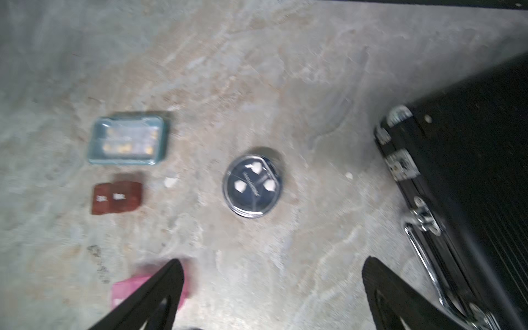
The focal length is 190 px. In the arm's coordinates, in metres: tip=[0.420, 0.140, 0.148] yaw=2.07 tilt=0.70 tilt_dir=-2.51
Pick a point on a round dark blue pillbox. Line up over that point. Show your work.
Round dark blue pillbox: at (253, 186)
Going straight down, the gripper lands at: (280, 234)
Gap right in the image ≈ -0.035 m
Gap up in the image ≈ 0.058 m
Image right, in the arm's axes = (cos(yaw), sin(yaw)) = (cos(2.07), sin(2.07)) = (-0.479, 0.878)
Image up, in the arm's axes = (-sin(yaw), cos(yaw)) = (-0.878, -0.479)
Move = gap right × image right + gap up × image up = -0.035 × (-0.479, 0.878) + 0.058 × (-0.878, -0.479) = (-0.034, -0.059) m
Target = tip + move = (0.420, 0.140) + (-0.034, -0.059) = (0.386, 0.081) m
Distance to move = √((-0.034)² + (-0.059)²) = 0.068 m
Lined up before moving (within 0.02 m)? 0.068 ≥ 0.02, so no
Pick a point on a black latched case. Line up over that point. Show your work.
Black latched case: at (471, 159)
Going straight down, the gripper lands at: (280, 234)
Gap right in the image ≈ 0.178 m
Gap up in the image ≈ 0.070 m
Image right, in the arm's axes = (cos(yaw), sin(yaw)) = (cos(2.07), sin(2.07)) = (-0.479, 0.878)
Image up, in the arm's axes = (-sin(yaw), cos(yaw)) = (-0.878, -0.479)
Move = gap right × image right + gap up × image up = 0.178 × (-0.479, 0.878) + 0.070 × (-0.878, -0.479) = (-0.147, 0.123) m
Target = tip + move = (0.420, 0.140) + (-0.147, 0.123) = (0.273, 0.263) m
Distance to move = √((-0.147)² + 0.123²) = 0.192 m
Lined up before moving (within 0.02 m)? 0.192 ≥ 0.02, so no
